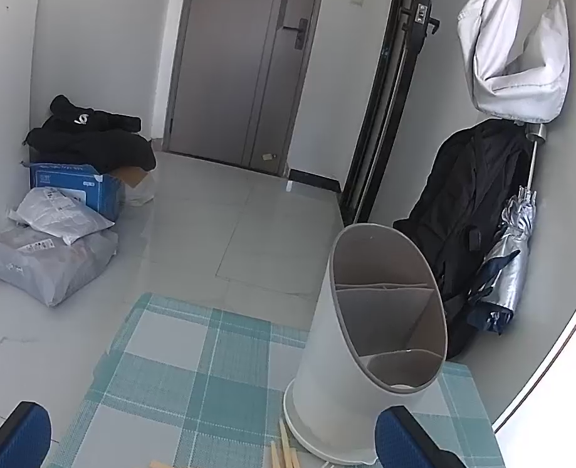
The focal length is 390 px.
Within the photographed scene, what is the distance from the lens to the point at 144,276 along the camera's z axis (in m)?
1.203

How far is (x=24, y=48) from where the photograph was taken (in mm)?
933

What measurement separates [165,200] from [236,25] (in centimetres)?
133.8

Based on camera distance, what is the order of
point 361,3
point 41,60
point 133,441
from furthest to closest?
point 361,3 → point 41,60 → point 133,441

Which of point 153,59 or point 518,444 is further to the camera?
point 153,59

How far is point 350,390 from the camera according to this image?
0.858ft

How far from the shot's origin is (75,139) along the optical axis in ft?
3.593

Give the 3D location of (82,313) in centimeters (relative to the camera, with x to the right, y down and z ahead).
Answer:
(-57.1, 21.3, 95.4)

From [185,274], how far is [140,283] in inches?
6.66

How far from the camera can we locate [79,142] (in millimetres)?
1099

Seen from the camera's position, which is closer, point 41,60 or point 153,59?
point 41,60

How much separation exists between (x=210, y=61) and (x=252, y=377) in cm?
244.6

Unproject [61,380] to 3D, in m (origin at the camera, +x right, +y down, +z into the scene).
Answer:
(-0.517, 0.328, 0.732)

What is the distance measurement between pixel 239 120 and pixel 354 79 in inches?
32.26

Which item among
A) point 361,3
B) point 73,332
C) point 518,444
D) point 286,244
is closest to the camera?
point 518,444

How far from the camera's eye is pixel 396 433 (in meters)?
0.093

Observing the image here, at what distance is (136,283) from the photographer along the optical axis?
45.57 inches

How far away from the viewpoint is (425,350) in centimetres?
29.1

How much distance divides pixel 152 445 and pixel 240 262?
1.199 m

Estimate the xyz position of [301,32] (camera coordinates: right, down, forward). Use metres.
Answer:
(0.147, -1.314, 2.292)

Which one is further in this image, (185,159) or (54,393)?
(185,159)

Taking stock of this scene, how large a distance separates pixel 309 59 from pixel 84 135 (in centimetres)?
169.3

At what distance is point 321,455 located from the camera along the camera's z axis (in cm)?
28.8
